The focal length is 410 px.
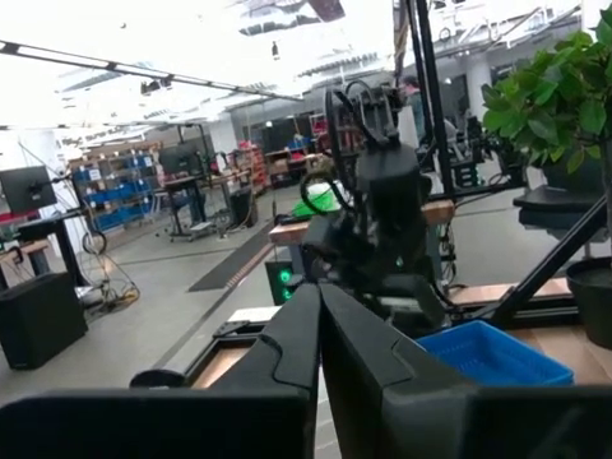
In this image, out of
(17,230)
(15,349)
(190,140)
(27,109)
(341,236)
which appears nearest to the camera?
(341,236)

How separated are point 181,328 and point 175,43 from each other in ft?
11.444

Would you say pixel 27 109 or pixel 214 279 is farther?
pixel 27 109

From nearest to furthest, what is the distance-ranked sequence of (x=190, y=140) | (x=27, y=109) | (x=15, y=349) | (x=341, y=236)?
(x=341, y=236) < (x=15, y=349) < (x=27, y=109) < (x=190, y=140)

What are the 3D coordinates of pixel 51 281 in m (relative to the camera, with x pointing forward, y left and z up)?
(3.112, 1.994, -0.405)

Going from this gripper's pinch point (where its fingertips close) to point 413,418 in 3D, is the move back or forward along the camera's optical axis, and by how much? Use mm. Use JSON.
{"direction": "back", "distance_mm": 60}

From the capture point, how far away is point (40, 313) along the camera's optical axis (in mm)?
2937

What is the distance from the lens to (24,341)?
9.200 ft

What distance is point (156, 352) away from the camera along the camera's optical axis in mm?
2748

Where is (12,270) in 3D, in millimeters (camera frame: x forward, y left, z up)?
(3415, 2546, -359)

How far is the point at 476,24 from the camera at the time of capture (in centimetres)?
444.7

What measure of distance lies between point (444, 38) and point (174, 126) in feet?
11.509

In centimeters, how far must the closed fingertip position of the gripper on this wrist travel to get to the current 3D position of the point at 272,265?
256.0

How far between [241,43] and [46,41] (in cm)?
215.2

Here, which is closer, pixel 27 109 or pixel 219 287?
pixel 219 287

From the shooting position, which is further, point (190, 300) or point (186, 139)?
point (186, 139)

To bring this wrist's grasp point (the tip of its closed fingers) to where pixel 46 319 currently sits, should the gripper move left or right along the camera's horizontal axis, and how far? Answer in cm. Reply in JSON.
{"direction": "left", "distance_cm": 196.1}

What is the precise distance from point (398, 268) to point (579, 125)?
0.298m

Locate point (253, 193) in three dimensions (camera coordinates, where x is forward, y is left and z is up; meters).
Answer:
(5.613, 0.727, 0.494)

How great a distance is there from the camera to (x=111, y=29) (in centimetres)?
423.1

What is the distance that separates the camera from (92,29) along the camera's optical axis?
408.3 cm

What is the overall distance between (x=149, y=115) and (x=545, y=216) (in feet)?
15.789

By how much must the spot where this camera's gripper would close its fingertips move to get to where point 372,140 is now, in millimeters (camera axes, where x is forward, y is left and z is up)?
(349, -69, 117)

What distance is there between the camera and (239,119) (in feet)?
18.165

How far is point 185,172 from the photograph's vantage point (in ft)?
18.374

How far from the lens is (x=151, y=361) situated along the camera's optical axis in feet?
8.601

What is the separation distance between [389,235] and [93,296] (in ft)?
13.556
